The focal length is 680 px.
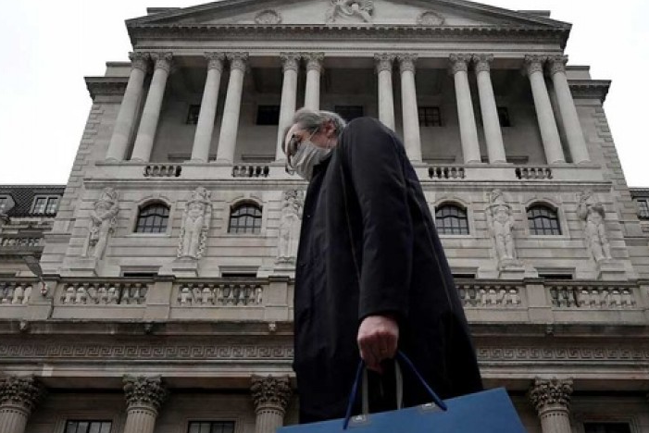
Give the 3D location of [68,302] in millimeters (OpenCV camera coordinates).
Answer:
(-8227, 2753, 22217)

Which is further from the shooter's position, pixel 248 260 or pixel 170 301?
pixel 248 260

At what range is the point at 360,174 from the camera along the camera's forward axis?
174 inches

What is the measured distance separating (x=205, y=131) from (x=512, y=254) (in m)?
14.9

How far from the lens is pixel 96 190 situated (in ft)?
95.6

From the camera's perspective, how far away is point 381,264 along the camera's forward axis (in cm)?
391

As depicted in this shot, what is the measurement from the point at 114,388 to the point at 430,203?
1428 cm

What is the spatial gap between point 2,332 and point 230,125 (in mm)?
14280

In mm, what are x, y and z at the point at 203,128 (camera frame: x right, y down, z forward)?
(-5589, -4081, 31815)

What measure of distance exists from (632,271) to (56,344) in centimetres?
2058

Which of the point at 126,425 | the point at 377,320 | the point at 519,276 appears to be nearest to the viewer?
the point at 377,320

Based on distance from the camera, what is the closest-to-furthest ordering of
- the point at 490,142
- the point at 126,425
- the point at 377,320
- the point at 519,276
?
the point at 377,320 < the point at 126,425 < the point at 519,276 < the point at 490,142

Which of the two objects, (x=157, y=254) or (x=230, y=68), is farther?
(x=230, y=68)

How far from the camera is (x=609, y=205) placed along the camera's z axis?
28.1 metres

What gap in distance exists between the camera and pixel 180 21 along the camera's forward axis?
35636mm

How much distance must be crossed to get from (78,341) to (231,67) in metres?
17.7

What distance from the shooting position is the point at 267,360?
20.5 metres

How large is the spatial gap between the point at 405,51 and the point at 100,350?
21549mm

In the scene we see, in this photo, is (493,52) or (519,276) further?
(493,52)

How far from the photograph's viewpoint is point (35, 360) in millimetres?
20724

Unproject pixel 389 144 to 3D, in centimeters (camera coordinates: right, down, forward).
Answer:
(44, -49, 462)

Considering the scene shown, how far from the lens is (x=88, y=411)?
21.1 meters

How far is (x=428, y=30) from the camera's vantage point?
3508 centimetres
